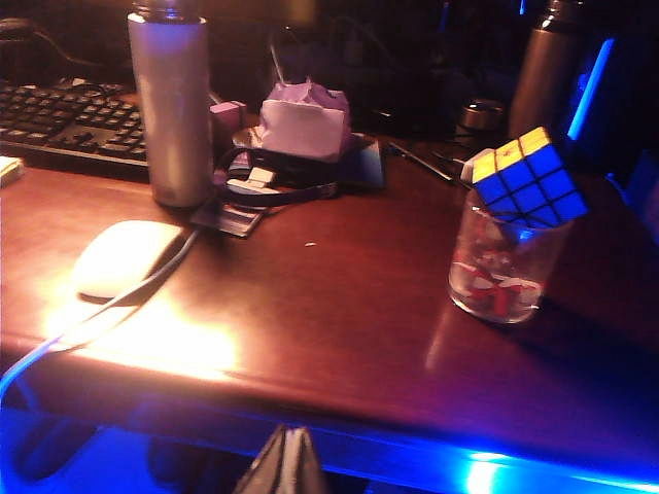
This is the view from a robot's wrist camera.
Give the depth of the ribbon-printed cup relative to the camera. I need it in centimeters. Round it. 35 cm
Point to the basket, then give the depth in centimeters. I can't find the basket in this picture.
